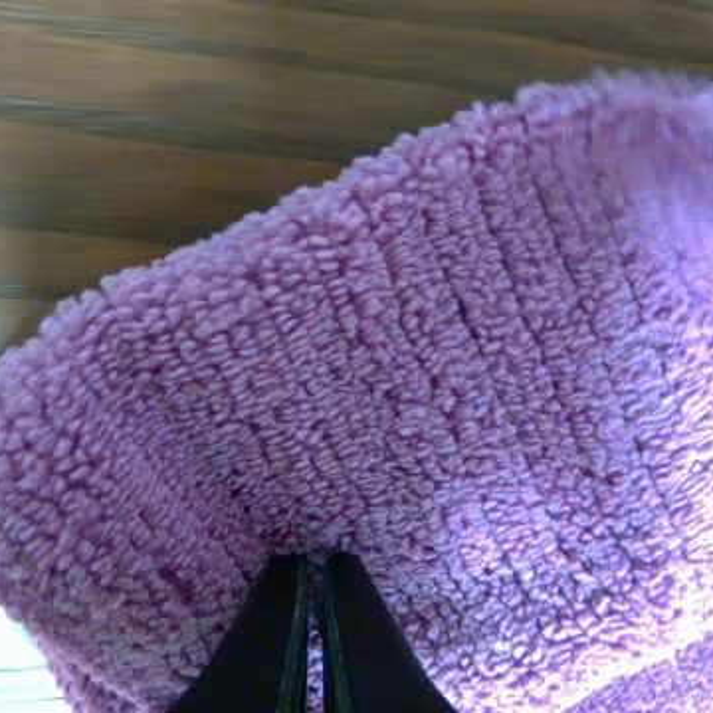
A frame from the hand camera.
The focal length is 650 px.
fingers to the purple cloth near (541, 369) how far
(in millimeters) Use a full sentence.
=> The Euclidean distance from the gripper fingertips to the purple cloth near (541, 369) is 46 mm.
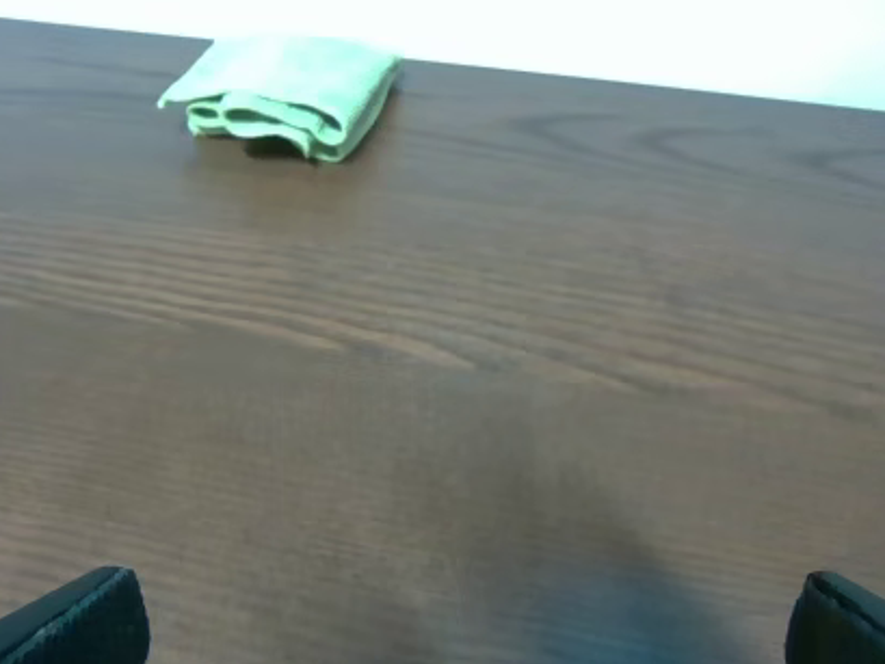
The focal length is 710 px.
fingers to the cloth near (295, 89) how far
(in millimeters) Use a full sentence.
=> The Euclidean distance from the gripper fingertips to the cloth near (295, 89) is 411 mm.
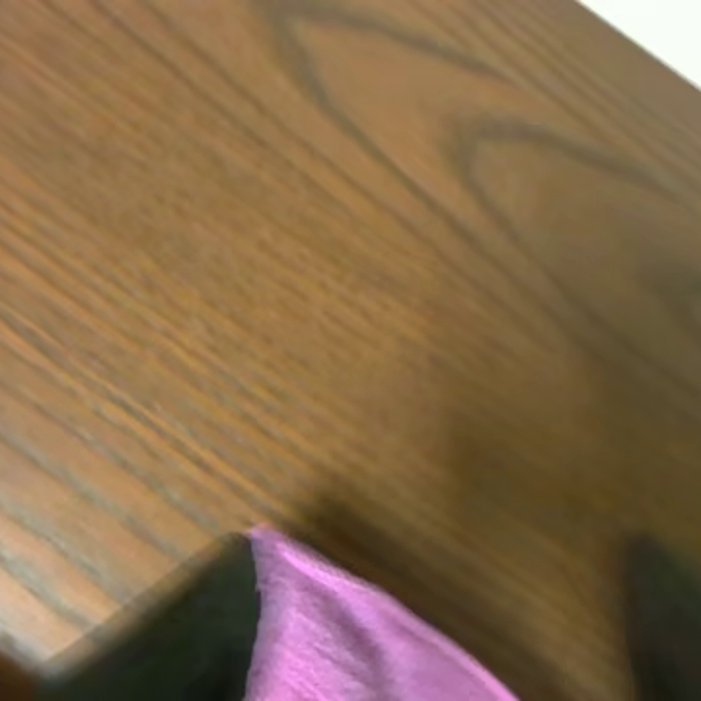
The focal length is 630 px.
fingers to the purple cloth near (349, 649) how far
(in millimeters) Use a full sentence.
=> The Euclidean distance from the gripper fingertips to the purple cloth near (349, 649) is 116 mm.
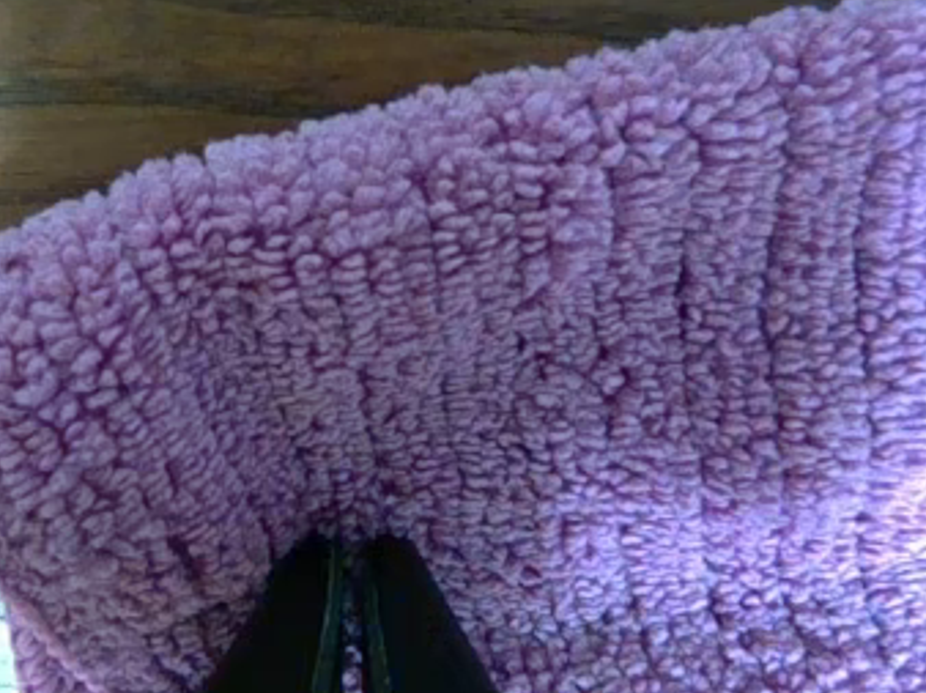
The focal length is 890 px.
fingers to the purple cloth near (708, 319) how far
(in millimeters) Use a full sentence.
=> The Euclidean distance from the gripper fingertips to the purple cloth near (708, 319) is 47 mm.
